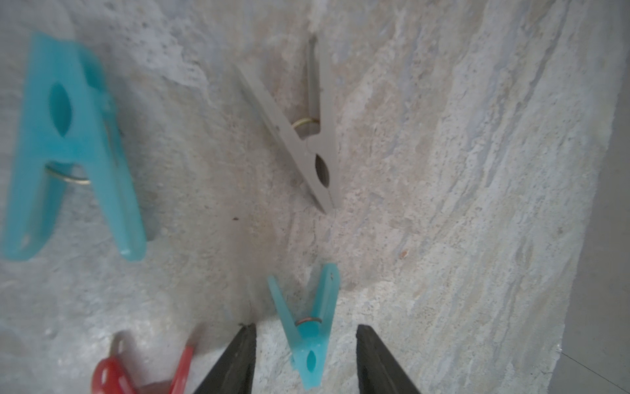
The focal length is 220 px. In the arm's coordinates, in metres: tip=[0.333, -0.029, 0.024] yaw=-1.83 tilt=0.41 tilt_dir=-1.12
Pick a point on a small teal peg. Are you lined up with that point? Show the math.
Small teal peg: pixel (308, 354)
Where the gripper would land: (306, 333)
Offset right in the picture ≈ 0.001 m
Offset up in the picture ≈ -0.010 m
Picture right, in the arm's axes = (cos(yaw), sin(yaw)) = (cos(-1.83), sin(-1.83)) = (-0.256, -0.967)
Picture up, in the arm's axes = (-sin(yaw), cos(yaw)) = (0.967, -0.256)
Move = offset right × picture right + offset up × picture up = 0.001 × (-0.256, -0.967) + (-0.010) × (0.967, -0.256) = (-0.010, 0.002) m
Target = tip + move = (0.333, -0.029) + (-0.010, 0.002) = (0.323, -0.027) m
Distance to move = √((-0.010)² + 0.002²) = 0.010 m
Lined up (within 0.02 m)? 0.010 < 0.02, so yes
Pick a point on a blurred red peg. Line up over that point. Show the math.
Blurred red peg: pixel (112, 375)
Where the gripper would land: (306, 333)
Offset right in the picture ≈ -0.073 m
Offset up in the picture ≈ -0.004 m
Picture right, in the arm's axes = (cos(yaw), sin(yaw)) = (cos(-1.83), sin(-1.83)) = (-0.256, -0.967)
Picture up, in the arm's axes = (-sin(yaw), cos(yaw)) = (0.967, -0.256)
Move = offset right × picture right + offset up × picture up = -0.073 × (-0.256, -0.967) + (-0.004) × (0.967, -0.256) = (0.015, 0.072) m
Target = tip + move = (0.333, -0.029) + (0.015, 0.072) = (0.348, 0.043) m
Distance to move = √(0.015² + 0.072²) = 0.074 m
Lined up before the move (within 0.02 m)? 0.074 ≥ 0.02, so no
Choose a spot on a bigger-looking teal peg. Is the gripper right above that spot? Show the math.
Bigger-looking teal peg: pixel (74, 147)
Where the gripper would land: (306, 333)
Offset right in the picture ≈ -0.066 m
Offset up in the picture ≈ 0.072 m
Picture right, in the arm's axes = (cos(yaw), sin(yaw)) = (cos(-1.83), sin(-1.83)) = (-0.256, -0.967)
Picture up, in the arm's axes = (-sin(yaw), cos(yaw)) = (0.967, -0.256)
Move = offset right × picture right + offset up × picture up = -0.066 × (-0.256, -0.967) + 0.072 × (0.967, -0.256) = (0.087, 0.045) m
Target = tip + move = (0.333, -0.029) + (0.087, 0.045) = (0.420, 0.016) m
Distance to move = √(0.087² + 0.045²) = 0.098 m
Lined up (within 0.02 m)? 0.098 ≥ 0.02, so no
